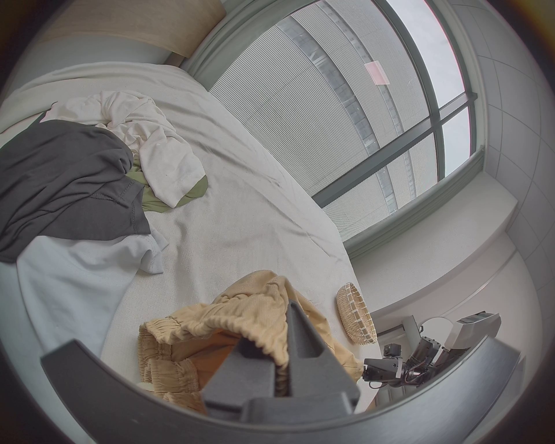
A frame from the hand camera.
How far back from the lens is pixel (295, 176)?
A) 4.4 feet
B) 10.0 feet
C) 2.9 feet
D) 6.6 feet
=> A
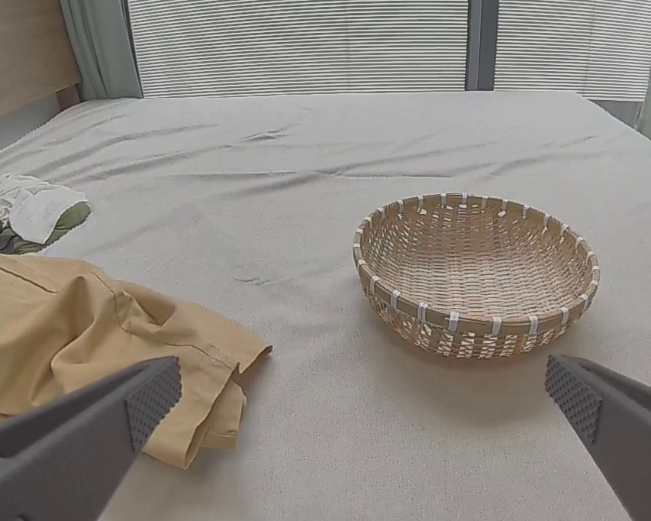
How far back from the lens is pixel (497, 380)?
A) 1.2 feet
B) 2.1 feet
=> A
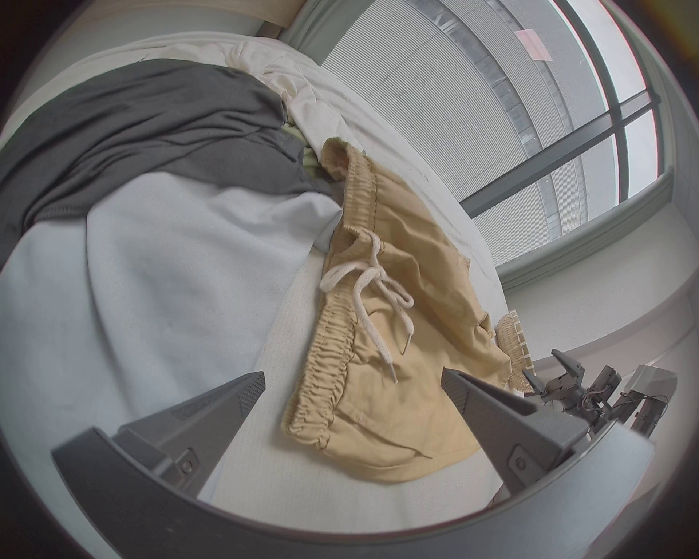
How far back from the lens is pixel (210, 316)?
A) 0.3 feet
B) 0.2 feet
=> A
